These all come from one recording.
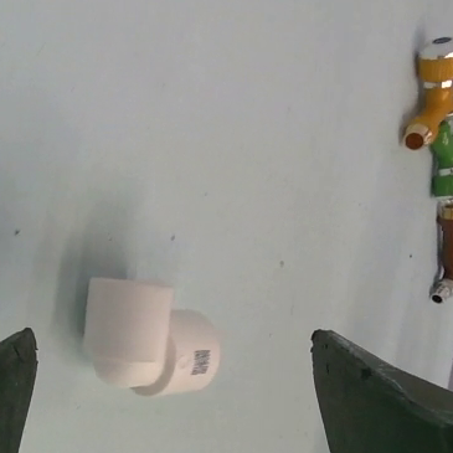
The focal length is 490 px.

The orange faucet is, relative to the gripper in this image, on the right.
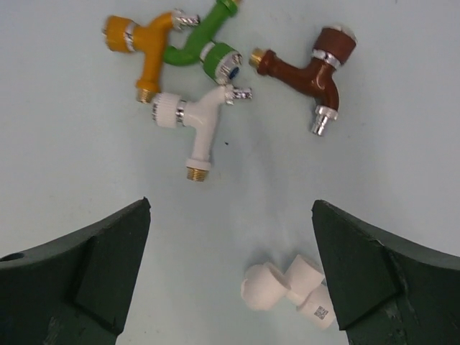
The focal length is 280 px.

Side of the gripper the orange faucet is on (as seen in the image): left
